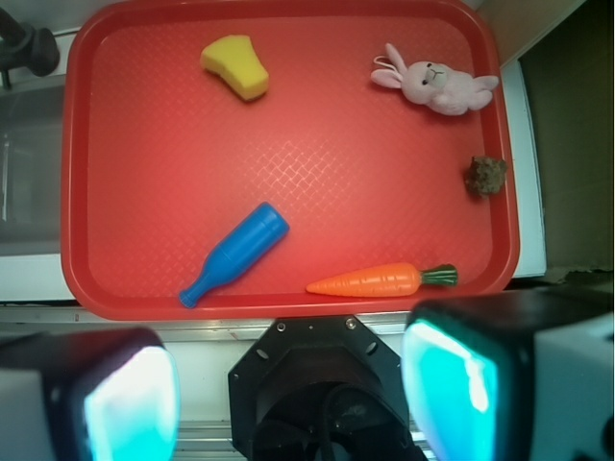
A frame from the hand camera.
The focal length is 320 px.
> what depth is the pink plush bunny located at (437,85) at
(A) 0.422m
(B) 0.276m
(B)
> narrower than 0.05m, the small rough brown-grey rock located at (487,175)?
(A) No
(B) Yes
(B)
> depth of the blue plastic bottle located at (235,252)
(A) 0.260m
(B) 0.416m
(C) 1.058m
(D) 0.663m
(A)
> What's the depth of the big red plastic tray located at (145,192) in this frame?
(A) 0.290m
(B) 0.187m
(A)
